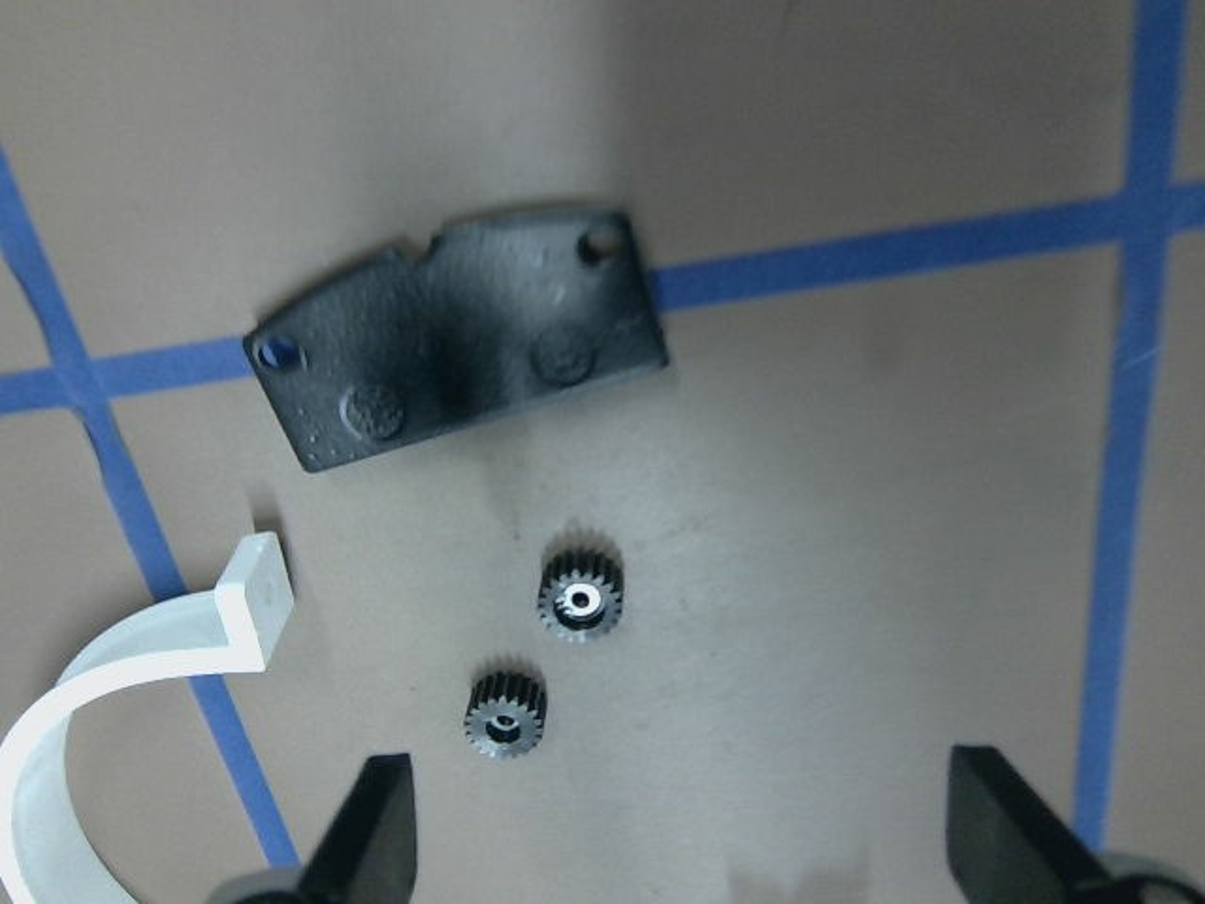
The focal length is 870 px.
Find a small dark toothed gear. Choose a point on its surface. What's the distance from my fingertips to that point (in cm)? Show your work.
Where the fingertips would meet: pixel (675, 768), depth ~ 16.0 cm
Small dark toothed gear: pixel (509, 705), depth ~ 23.0 cm
Ahead = object depth - fingertip depth = 23.0 - 16.0 = 7.0 cm
Right of the fingertips ~ -3.8 cm
Down from the fingertips ~ 0.8 cm
Straight-line distance = sqrt(ahead**2 + right**2 + down**2) = sqrt(7.0**2 + (-3.8)**2 + 0.8**2) = 8.0 cm
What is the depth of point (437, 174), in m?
0.185
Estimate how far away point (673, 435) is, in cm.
20.8
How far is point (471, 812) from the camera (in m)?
0.259
